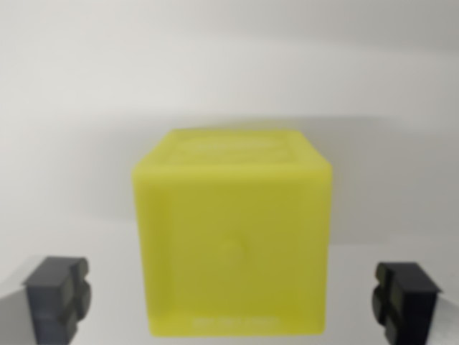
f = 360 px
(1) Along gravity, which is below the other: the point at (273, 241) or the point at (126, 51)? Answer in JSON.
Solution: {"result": "point at (126, 51)"}
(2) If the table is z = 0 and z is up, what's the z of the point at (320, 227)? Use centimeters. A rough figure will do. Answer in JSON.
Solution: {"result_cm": 5}
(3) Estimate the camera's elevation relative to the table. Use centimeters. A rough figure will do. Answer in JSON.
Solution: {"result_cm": 15}
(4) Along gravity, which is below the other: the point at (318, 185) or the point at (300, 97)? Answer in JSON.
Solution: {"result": "point at (300, 97)"}
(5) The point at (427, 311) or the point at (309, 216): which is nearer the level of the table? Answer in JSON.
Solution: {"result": "point at (309, 216)"}
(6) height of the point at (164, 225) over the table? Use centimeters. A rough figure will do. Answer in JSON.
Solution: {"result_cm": 5}
